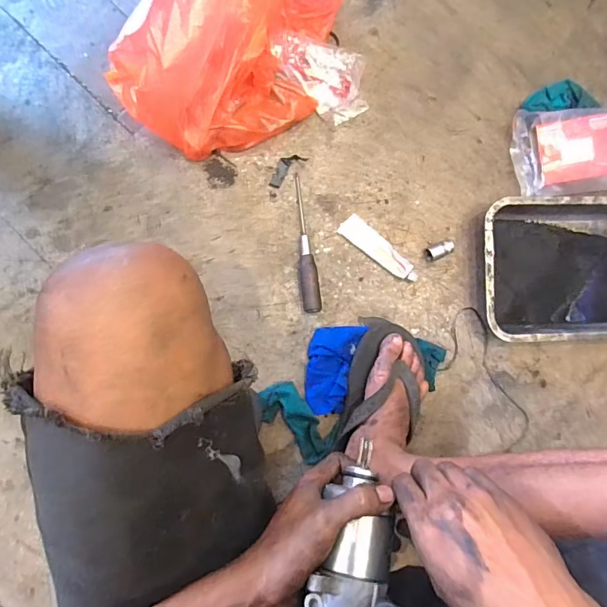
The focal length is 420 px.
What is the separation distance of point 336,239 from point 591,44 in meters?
0.61

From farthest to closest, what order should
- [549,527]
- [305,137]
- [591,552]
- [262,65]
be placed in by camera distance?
[305,137] → [262,65] → [549,527] → [591,552]

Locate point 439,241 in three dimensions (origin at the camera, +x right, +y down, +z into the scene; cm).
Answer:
(21.9, -10.0, 67.5)

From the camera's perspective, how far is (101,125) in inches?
24.90

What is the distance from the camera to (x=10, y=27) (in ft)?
2.06

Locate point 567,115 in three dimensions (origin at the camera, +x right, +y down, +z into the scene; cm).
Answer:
(41.2, -29.4, 65.5)

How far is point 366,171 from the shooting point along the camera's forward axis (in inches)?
26.45

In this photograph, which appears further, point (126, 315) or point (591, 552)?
point (591, 552)

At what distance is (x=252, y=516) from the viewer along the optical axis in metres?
0.34

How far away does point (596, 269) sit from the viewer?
70.2cm

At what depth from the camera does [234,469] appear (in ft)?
1.04

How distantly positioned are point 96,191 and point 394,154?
46.5 cm

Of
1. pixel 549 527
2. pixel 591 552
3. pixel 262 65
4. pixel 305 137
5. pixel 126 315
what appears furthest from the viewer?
pixel 305 137

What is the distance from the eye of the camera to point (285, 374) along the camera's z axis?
0.63 m

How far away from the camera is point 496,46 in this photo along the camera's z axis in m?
0.73

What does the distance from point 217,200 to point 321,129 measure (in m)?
0.20

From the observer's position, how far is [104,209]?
62.5 cm

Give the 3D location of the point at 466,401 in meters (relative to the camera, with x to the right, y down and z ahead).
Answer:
(0.256, 0.154, 0.661)

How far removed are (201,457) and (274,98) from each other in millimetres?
549

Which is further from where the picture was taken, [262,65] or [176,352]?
[262,65]

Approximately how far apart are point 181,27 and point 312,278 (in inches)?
14.32

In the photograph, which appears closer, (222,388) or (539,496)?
(222,388)

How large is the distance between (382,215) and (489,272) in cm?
18.4
